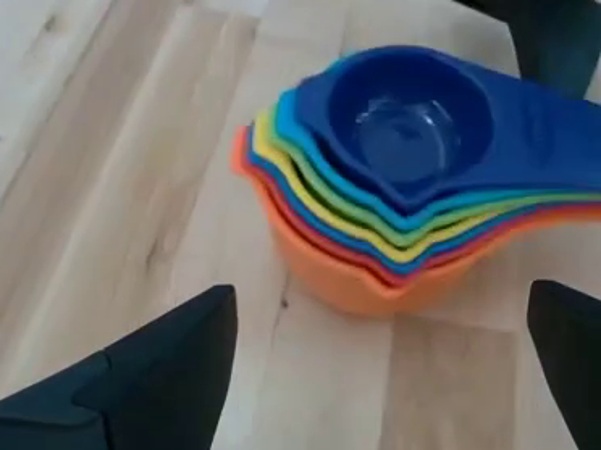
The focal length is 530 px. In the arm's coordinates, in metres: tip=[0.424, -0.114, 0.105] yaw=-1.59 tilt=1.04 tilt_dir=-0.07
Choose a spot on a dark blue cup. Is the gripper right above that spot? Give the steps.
Dark blue cup: at (403, 120)
Going straight down, the gripper lands at: (343, 431)
Gap right in the picture ≈ 0.014 m
Gap up in the picture ≈ 0.076 m
Picture right, in the arm's axes = (cos(yaw), sin(yaw)) = (cos(-1.59), sin(-1.59)) = (-0.019, -1.000)
Picture up, in the arm's axes = (-sin(yaw), cos(yaw)) = (1.000, -0.019)
Move = gap right × picture right + gap up × picture up = 0.014 × (-0.019, -1.000) + 0.076 × (1.000, -0.019) = (0.076, -0.015) m
Target = tip + move = (0.424, -0.114) + (0.076, -0.015) = (0.500, -0.129) m
Distance to move = √(0.076² + (-0.015)²) = 0.077 m
Lined up (within 0.02 m)? 0.077 ≥ 0.02, so no
